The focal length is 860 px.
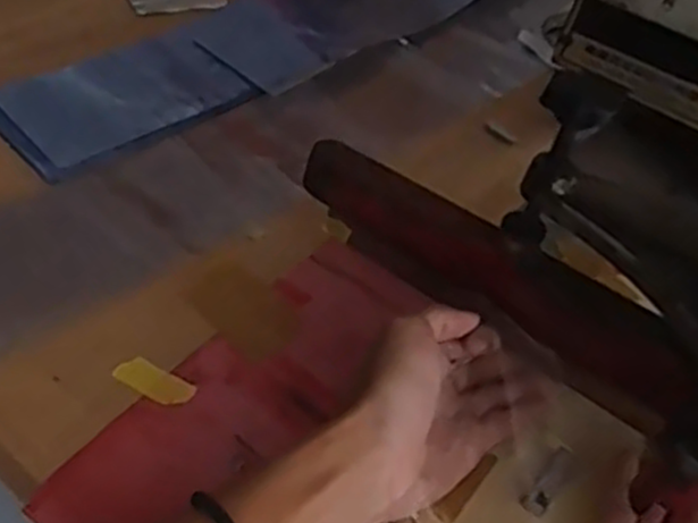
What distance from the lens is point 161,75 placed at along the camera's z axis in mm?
662

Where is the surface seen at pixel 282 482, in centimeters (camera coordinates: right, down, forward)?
(-3.0, 9.8, 38.6)

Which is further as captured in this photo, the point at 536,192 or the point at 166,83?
the point at 166,83

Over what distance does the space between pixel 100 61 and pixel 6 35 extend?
3.72 inches

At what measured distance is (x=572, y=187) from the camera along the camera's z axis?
17.31 inches

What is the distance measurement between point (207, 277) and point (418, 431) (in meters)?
0.181

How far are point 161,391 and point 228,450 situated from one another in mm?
48

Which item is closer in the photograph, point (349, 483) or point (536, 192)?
point (349, 483)

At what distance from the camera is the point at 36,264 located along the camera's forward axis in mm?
508

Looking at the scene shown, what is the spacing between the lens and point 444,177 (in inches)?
26.90

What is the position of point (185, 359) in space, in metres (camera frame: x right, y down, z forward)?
(-0.093, 0.056, 0.485)

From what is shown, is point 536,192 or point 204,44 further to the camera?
point 204,44

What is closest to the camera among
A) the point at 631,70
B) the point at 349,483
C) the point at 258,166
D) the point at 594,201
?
the point at 349,483

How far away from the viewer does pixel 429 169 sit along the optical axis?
687 mm

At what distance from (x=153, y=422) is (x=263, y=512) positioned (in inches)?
3.98

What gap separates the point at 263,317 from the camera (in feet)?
1.707

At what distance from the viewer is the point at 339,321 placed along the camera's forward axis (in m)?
0.534

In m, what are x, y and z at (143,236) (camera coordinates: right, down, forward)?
(-0.132, -0.016, 0.539)

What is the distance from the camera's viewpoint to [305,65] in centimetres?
72.5

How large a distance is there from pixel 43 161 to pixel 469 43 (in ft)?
1.370

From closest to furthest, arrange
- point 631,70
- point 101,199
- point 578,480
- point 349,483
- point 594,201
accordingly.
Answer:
1. point 349,483
2. point 594,201
3. point 578,480
4. point 101,199
5. point 631,70

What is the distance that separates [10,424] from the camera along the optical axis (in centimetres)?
43.2

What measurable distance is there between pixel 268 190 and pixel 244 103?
105 millimetres
